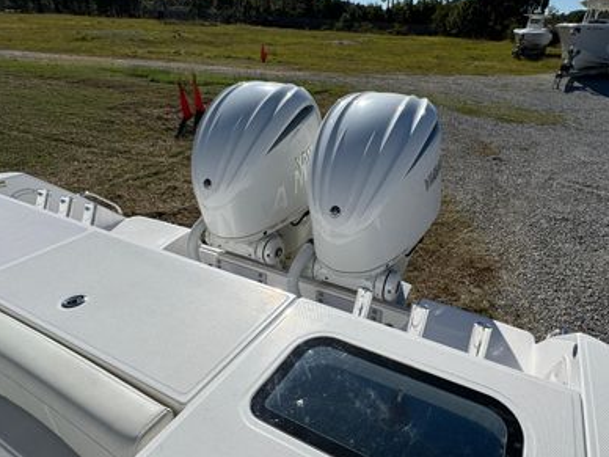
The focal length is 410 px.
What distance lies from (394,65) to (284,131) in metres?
14.8

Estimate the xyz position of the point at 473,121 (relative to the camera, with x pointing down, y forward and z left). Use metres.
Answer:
(-2.07, 7.70, -3.30)

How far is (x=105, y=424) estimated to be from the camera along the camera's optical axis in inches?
37.3

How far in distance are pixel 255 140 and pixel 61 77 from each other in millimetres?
10424

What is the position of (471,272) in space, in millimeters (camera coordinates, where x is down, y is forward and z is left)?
(381, 3399, -1456)

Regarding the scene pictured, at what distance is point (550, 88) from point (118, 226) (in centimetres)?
1223

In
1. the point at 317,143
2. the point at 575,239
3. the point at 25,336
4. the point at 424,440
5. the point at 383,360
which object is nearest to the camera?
the point at 424,440

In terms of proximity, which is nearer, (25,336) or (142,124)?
(25,336)

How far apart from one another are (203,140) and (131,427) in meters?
1.30

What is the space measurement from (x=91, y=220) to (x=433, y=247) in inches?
108

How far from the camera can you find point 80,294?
135 cm

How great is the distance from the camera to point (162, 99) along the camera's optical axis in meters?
8.48

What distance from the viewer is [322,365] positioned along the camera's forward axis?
3.37ft

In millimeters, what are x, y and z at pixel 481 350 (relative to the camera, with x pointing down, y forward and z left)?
(428, 1361, -620)

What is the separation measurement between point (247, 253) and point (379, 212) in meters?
0.71

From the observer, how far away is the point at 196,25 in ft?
124

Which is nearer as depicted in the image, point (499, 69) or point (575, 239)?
point (575, 239)

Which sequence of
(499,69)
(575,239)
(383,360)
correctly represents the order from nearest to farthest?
(383,360) < (575,239) < (499,69)

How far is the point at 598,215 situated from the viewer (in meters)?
4.22

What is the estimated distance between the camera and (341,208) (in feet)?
5.14

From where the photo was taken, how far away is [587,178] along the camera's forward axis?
521 cm

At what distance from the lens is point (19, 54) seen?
14.7 m

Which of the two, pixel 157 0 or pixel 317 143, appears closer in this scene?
pixel 317 143
